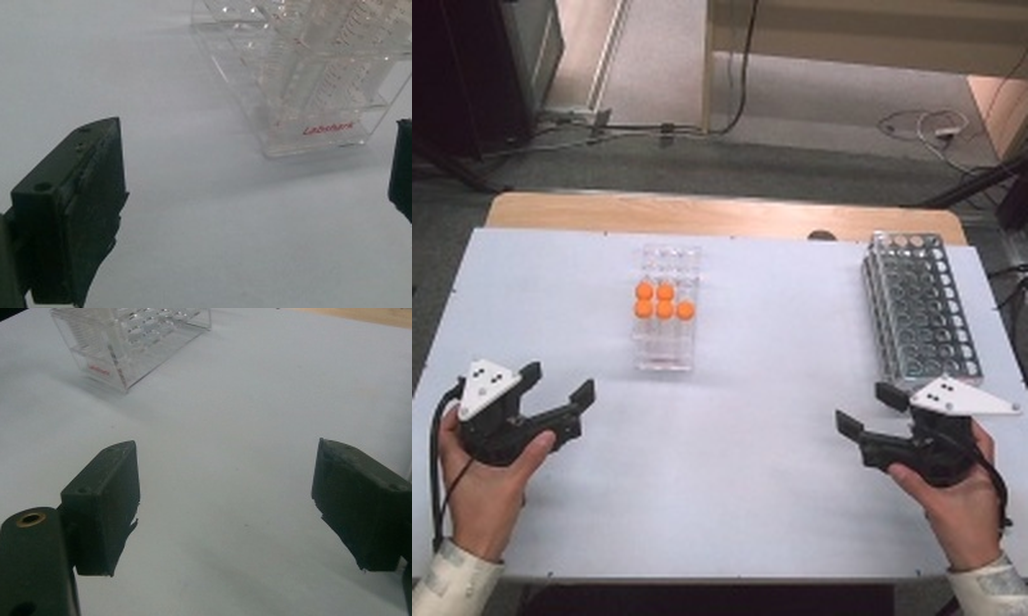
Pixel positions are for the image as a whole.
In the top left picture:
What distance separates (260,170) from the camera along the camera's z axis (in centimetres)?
21.7

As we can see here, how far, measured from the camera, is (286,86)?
0.636 feet

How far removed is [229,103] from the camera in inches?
9.96

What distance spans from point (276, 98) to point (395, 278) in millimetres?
108

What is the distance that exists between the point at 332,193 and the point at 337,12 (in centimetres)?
9.8

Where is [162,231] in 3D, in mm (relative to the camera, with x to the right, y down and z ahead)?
(-20, 36, 180)

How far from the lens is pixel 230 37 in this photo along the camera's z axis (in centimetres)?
30.9

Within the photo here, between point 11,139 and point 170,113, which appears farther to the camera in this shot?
point 170,113

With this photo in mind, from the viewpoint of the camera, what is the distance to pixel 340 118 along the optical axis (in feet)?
0.73

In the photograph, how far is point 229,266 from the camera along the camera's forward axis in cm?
17.4

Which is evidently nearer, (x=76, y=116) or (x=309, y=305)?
(x=309, y=305)

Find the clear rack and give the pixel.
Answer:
(313, 91)

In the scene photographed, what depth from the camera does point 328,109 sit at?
212 mm

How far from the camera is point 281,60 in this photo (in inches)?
7.83

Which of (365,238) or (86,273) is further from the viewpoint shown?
(365,238)

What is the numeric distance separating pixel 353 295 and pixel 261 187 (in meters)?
0.07

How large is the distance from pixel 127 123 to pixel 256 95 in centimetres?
9.4

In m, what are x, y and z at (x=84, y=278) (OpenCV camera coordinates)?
(-0.024, 0.025, 0.077)
